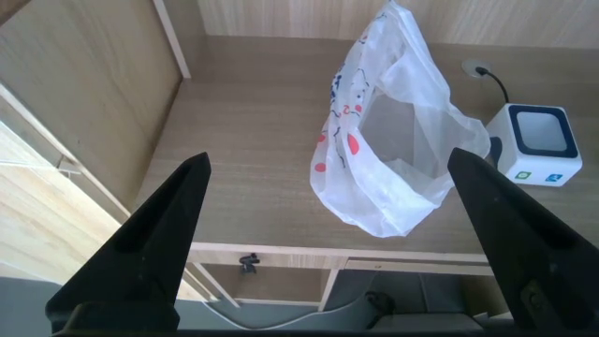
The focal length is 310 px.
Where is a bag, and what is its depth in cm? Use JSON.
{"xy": [396, 127], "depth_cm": 52.2}
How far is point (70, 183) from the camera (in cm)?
37.7
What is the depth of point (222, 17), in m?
0.638
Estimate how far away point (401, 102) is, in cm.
54.5
